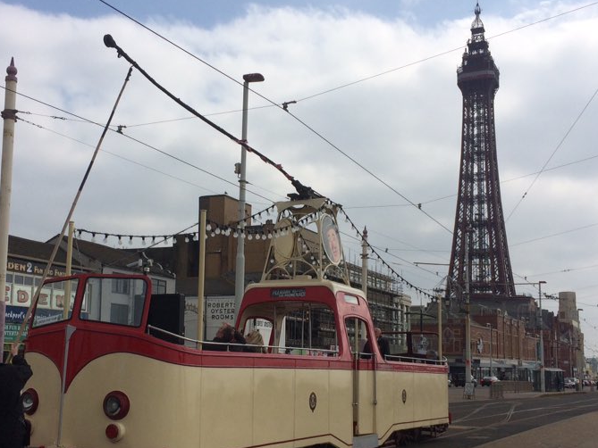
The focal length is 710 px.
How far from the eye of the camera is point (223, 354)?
8689mm

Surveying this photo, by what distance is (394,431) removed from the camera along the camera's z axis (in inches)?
548

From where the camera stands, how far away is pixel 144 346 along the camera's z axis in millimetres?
7670

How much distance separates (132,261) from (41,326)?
1428 inches

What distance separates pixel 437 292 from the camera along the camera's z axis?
38.1m

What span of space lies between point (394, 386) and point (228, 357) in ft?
19.3

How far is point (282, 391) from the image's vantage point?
9.83 m

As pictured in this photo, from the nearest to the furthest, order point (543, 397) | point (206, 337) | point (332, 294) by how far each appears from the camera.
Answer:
point (332, 294), point (206, 337), point (543, 397)

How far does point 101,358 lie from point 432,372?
33.1 feet

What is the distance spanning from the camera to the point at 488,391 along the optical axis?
5994cm

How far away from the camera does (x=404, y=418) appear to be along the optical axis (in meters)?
14.4

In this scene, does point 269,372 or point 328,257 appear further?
point 328,257

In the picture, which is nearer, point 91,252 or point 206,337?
point 206,337

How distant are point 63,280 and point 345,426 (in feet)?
18.1

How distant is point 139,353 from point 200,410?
1.08m

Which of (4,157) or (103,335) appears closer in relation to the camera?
(103,335)

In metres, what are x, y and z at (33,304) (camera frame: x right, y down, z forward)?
(-3.18, 0.97, 8.36)

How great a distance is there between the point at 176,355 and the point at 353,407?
5012mm

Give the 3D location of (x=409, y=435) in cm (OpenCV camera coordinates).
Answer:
(245, 470, 1569)

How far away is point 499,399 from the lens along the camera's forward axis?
47.4 meters

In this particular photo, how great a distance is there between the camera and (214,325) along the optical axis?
164 feet

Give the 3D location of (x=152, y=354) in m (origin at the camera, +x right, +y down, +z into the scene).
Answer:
(-1.60, 1.43, 7.68)

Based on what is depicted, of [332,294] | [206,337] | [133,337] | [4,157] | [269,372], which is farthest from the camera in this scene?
[206,337]
